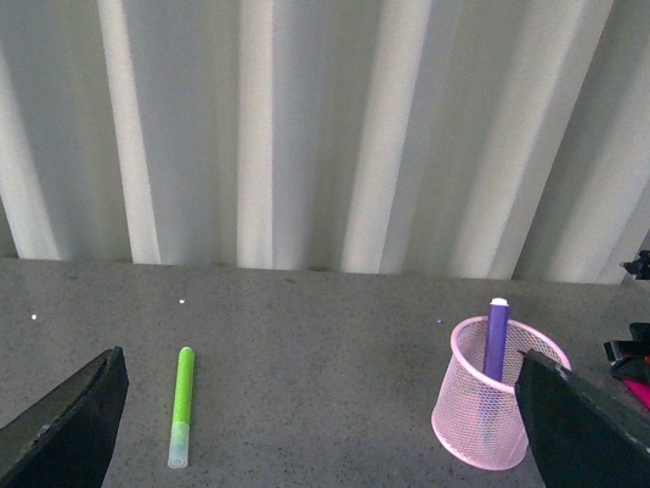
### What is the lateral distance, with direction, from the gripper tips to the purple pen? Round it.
0.18 m right

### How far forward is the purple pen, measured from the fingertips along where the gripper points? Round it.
0.26 m

